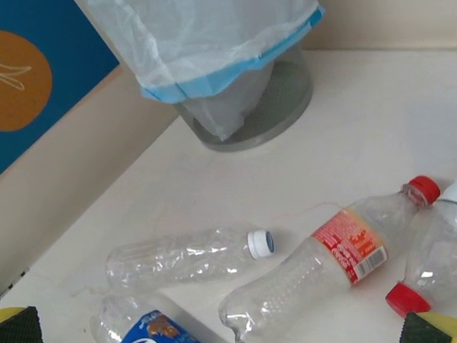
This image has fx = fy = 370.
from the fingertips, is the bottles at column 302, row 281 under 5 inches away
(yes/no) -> No.
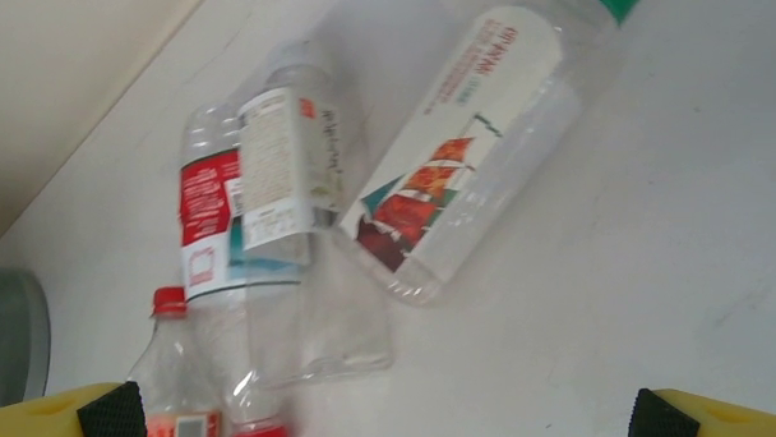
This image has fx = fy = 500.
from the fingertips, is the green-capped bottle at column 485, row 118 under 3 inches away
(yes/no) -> No.
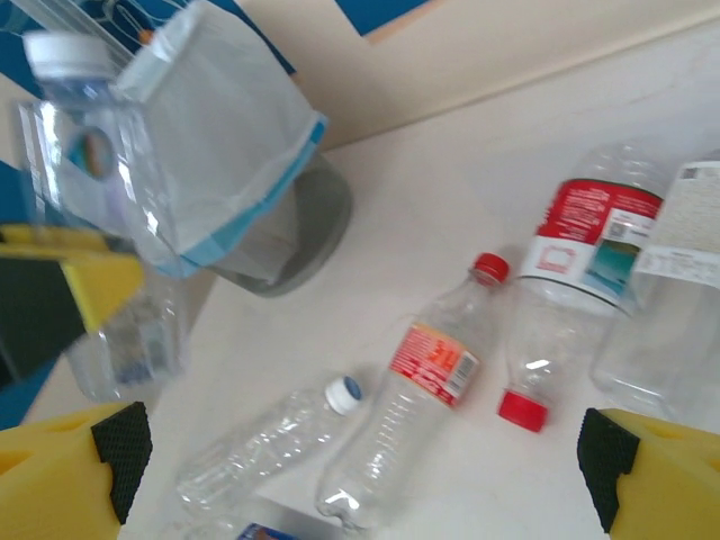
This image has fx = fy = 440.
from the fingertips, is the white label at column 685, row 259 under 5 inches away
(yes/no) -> No.
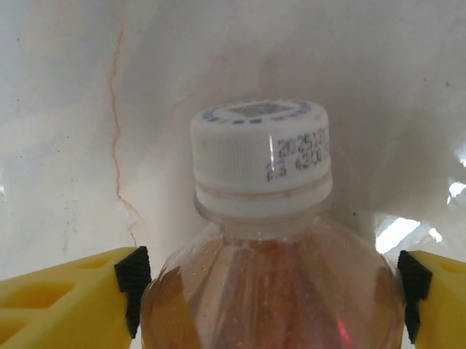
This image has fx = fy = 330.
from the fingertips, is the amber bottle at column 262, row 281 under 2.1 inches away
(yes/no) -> Yes.
